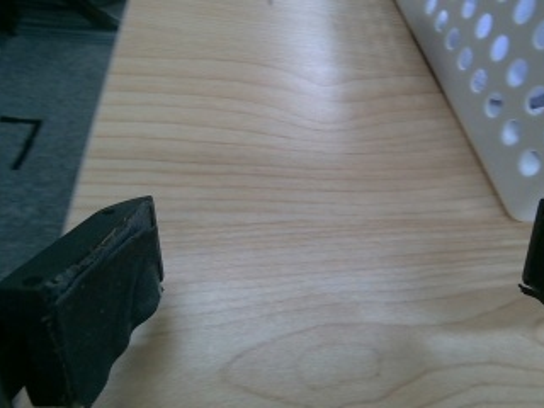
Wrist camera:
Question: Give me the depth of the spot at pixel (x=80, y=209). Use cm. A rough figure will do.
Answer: 12

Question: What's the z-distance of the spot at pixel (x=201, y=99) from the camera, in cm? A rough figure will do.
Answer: 15

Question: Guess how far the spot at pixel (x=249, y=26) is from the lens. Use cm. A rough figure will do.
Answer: 19

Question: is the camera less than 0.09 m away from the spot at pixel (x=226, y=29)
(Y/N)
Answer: N

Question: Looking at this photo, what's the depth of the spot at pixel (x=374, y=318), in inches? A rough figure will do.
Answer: 4

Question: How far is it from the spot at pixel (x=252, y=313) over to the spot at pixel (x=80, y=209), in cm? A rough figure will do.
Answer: 6

